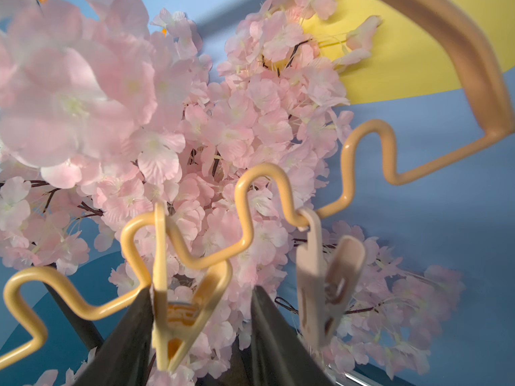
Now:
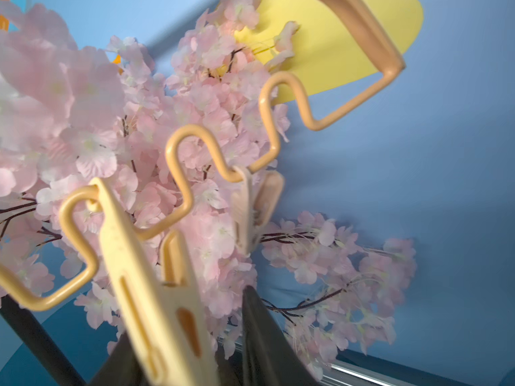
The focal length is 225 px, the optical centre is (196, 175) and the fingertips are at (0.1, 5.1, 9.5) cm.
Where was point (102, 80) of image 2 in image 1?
[174, 76]
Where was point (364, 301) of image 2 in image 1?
[394, 323]
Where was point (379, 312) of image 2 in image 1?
[411, 340]
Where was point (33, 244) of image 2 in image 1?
[73, 218]
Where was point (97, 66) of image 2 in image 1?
[174, 62]
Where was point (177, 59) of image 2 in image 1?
[232, 43]
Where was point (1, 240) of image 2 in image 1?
[46, 210]
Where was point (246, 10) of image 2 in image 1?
out of view
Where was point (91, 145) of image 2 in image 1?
[155, 145]
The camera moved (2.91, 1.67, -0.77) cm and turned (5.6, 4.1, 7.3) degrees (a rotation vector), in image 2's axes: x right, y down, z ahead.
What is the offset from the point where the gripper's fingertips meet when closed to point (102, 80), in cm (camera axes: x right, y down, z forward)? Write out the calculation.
In image 1: (174, 76)
Lens distortion: small
With the camera's turn undone = (174, 76) rotated by (-5.6, -4.1, -7.3) degrees = (148, 105)
Shift in x = 148 − 102 = 46 px
Pixels from centre = 148 − 196 = -48 px
Depth = (focal length × move right − pixels from centre × move ahead) ÷ shift = (225 × 2.91 − (-48) × (-0.77)) ÷ 46 = (654.75 − 36.96) ÷ 46 = 617.79 ÷ 46 = 13.4 cm
Right of the camera ≈ -5.6 cm
Down from the camera ≈ -5.3 cm
Offset = (right, down, depth) − fingertips = (-5.6, -5.3, 13.4) − (0.1, 5.1, 9.5) = (-5.7, -10.4, 3.9) cm
Would closing now pinch that exact spot? no
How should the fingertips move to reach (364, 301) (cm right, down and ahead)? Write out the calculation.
In image 1: (394, 323)
Lens distortion: small
With the camera's turn undone = (394, 323) rotated by (-5.6, -4.1, -7.3) degrees = (397, 320)
Shift in x = 397 − 364 = 33 px
Pixels from centre = 397 − 196 = 201 px
Depth = (focal length × move right − pixels from centre × move ahead) ÷ shift = (225 × 2.91 − 201 × (-0.77)) ÷ 33 = (654.75 − (-154.77)) ÷ 33 = 809.52 ÷ 33 = 24.5 cm
Right of the camera ≈ 18.3 cm
Down from the camera ≈ 12.8 cm
Offset = (right, down, depth) − fingertips = (18.3, 12.8, 24.5) − (0.1, 5.1, 9.5) = (18.2, 7.7, 15.0) cm
Would closing now pinch that exact spot? no
